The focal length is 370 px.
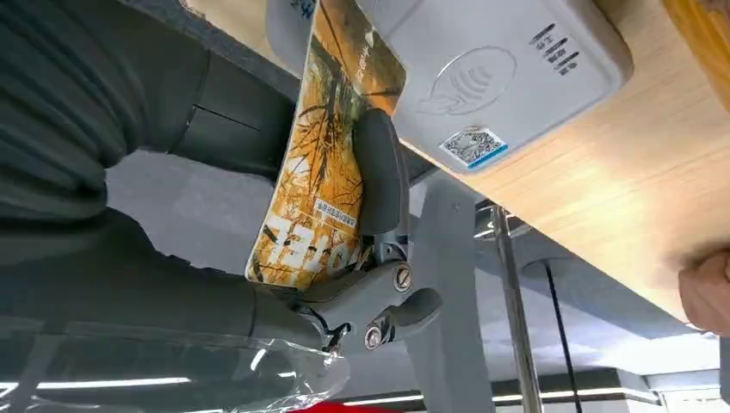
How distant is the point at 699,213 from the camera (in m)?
0.264

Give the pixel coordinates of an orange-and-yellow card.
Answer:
(321, 172)

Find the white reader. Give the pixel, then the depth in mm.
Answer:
(499, 70), 136 mm

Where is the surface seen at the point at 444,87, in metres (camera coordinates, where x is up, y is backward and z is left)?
(0.047, -0.143, -0.031)

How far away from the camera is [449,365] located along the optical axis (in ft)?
3.612

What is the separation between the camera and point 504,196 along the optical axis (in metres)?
0.252

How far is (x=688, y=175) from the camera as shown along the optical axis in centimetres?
22.9

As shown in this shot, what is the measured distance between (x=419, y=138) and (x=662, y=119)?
0.135 metres

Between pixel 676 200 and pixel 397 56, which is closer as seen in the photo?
pixel 397 56

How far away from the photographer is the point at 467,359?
1160mm

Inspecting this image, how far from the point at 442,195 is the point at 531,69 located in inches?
53.21

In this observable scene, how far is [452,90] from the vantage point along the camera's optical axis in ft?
0.473

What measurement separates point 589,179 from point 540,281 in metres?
2.438

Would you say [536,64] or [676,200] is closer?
[536,64]

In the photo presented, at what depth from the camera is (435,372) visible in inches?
43.16

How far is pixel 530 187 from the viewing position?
243 millimetres

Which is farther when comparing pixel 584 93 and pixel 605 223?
pixel 605 223

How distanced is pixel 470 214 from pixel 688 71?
138.0 cm

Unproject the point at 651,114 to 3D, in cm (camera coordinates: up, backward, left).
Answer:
(4.9, -19.0, -14.7)
